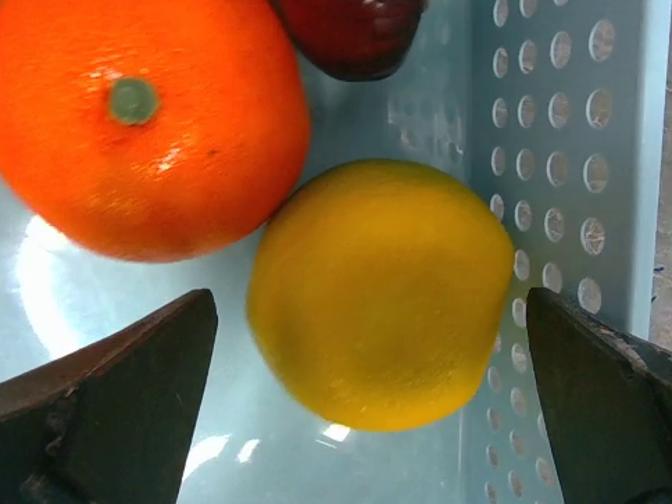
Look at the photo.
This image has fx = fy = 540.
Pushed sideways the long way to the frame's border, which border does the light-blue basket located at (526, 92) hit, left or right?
left

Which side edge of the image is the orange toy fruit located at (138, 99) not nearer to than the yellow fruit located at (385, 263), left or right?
right

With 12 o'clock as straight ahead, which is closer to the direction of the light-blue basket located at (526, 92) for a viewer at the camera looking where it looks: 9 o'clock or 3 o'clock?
3 o'clock

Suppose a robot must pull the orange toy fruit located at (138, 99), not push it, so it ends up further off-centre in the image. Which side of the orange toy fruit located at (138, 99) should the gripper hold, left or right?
left

